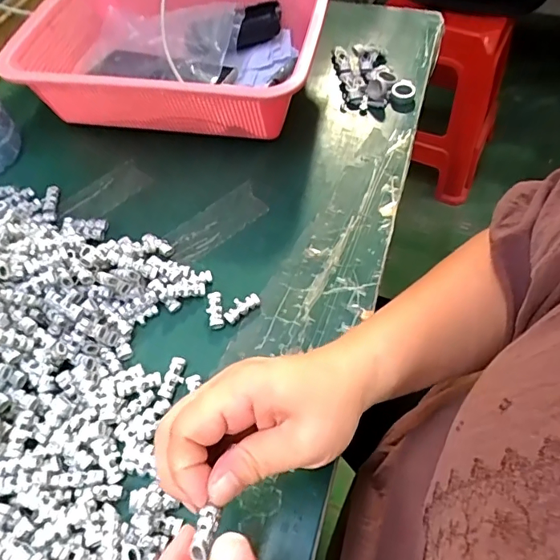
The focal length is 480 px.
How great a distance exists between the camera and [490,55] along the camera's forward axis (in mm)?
997

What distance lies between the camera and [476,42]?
95.8cm

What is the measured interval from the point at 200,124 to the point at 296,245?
16.6 cm

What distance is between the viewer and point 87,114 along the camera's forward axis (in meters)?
0.484

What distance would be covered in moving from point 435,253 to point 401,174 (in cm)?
89.2

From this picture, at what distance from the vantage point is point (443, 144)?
1232 mm

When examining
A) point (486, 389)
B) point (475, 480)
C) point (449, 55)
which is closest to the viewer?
point (475, 480)

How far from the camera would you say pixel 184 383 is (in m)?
0.348

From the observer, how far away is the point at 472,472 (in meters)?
0.219

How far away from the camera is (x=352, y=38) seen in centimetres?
58.9

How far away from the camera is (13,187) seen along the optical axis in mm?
463

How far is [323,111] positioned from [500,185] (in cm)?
102.1

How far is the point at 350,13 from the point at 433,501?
0.572 m

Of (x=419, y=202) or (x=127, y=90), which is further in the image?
(x=419, y=202)

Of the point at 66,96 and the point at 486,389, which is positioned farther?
the point at 66,96

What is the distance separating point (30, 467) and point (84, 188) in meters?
0.266

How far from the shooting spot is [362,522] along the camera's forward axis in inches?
14.54

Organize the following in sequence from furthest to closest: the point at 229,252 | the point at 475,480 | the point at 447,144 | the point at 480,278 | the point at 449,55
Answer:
the point at 447,144 > the point at 449,55 > the point at 229,252 > the point at 480,278 > the point at 475,480

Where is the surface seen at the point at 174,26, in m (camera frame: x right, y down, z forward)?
(-0.119, -0.288, 0.533)

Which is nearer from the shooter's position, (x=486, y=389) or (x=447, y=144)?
(x=486, y=389)

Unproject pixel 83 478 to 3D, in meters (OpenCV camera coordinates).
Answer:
(-0.123, 0.124, 0.310)

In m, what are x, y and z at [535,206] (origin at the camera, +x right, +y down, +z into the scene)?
(0.174, -0.050, 0.315)

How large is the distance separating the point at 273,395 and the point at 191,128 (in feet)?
1.087
